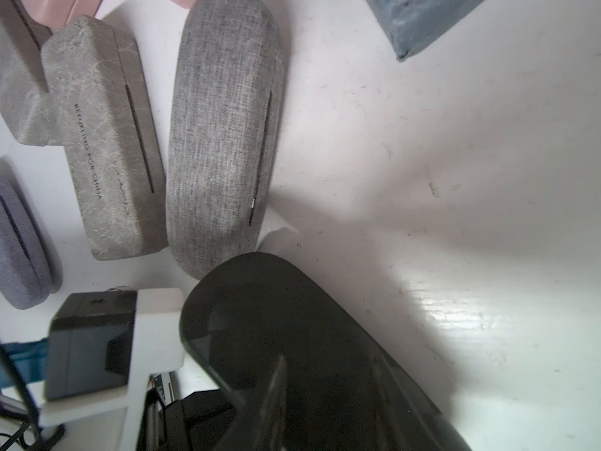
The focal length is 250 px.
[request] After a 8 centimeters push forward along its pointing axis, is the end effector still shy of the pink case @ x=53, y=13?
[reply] yes
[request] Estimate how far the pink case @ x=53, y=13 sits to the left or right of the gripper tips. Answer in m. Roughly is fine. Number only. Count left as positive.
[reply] 0.21
